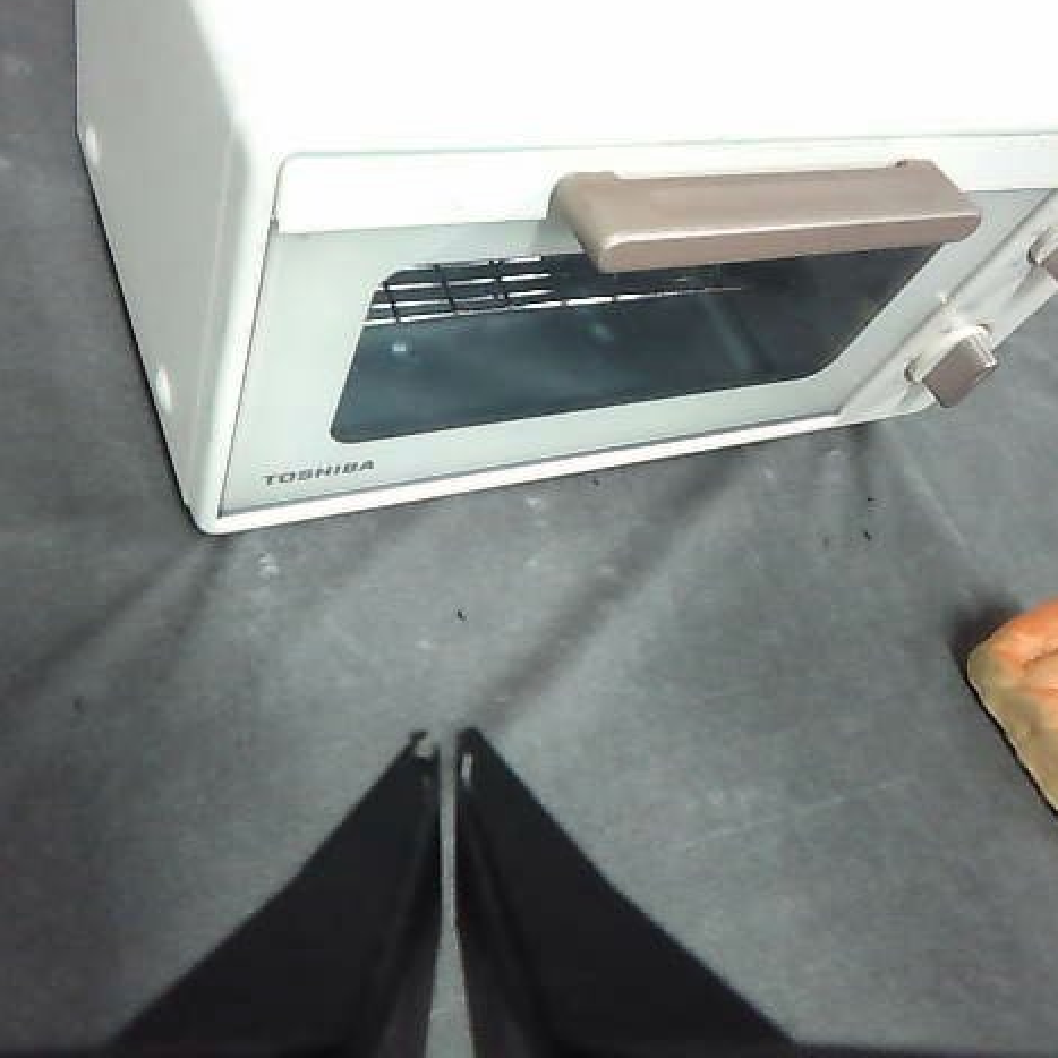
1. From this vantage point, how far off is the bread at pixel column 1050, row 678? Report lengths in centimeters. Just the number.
42.7
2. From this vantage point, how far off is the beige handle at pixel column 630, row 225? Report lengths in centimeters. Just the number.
25.8
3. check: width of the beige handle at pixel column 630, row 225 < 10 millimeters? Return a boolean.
False
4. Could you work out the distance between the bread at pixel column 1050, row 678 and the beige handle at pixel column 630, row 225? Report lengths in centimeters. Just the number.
29.8
